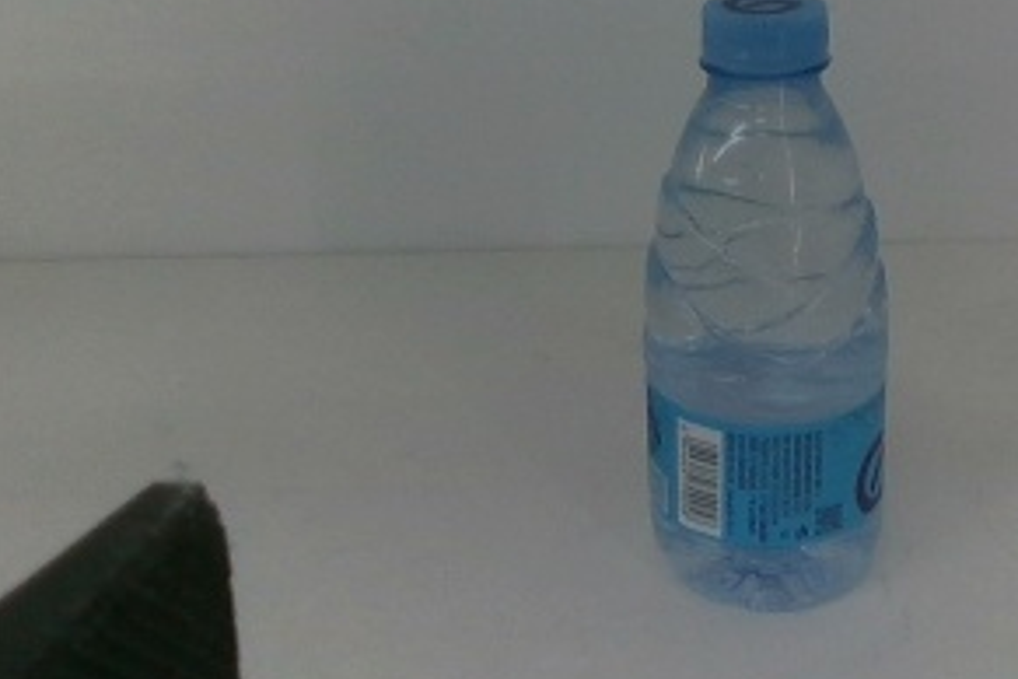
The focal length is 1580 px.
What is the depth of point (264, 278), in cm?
63.3
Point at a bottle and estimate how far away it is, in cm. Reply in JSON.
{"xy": [764, 274], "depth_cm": 39.2}
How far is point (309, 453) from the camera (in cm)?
50.6
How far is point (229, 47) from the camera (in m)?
0.61
